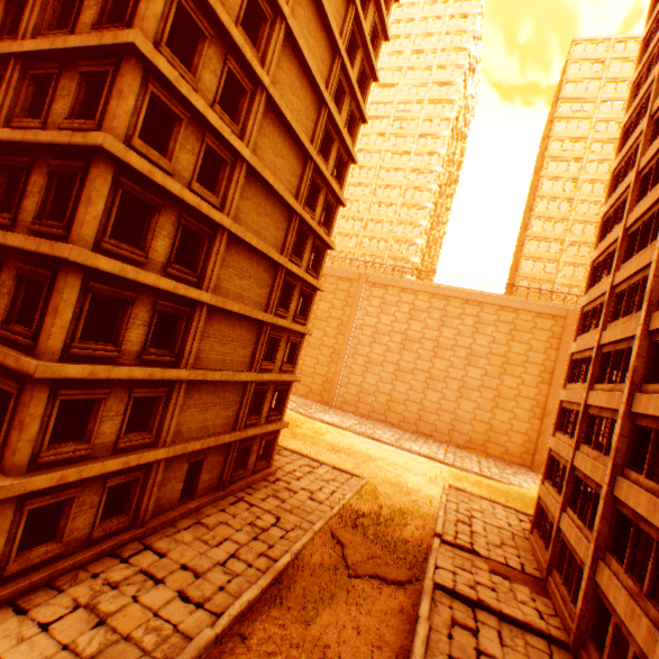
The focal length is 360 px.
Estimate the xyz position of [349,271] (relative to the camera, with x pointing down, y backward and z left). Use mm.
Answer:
(-8058, -49694, -2849)

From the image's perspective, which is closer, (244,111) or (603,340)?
(244,111)

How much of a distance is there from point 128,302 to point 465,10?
75909 mm

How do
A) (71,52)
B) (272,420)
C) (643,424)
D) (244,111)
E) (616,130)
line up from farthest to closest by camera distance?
(616,130) → (272,420) → (244,111) → (643,424) → (71,52)

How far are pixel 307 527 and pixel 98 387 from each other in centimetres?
1180

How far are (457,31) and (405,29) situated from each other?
359 inches

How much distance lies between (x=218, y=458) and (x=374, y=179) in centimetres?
5455

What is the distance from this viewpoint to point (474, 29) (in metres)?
58.1

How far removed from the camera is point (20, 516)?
1001 centimetres

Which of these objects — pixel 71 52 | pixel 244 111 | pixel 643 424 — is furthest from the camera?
pixel 244 111

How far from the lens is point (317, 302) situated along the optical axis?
5091 cm

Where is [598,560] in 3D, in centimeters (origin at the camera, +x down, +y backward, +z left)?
(811, -1228, -946)

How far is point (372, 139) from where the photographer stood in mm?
61985

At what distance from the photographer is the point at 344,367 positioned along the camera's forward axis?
48192 mm

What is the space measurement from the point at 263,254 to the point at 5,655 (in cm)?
1489

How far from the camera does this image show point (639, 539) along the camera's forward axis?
52.2ft

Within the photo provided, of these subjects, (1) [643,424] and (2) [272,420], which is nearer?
(1) [643,424]

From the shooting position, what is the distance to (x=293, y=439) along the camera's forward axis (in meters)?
31.7

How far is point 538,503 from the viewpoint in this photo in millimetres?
21651

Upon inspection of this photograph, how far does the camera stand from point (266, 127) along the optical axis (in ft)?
52.0

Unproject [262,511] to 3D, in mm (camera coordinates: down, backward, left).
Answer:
(9116, -17987, 3355)

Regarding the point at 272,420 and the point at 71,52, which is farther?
the point at 272,420

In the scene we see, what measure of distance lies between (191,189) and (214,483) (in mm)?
13743
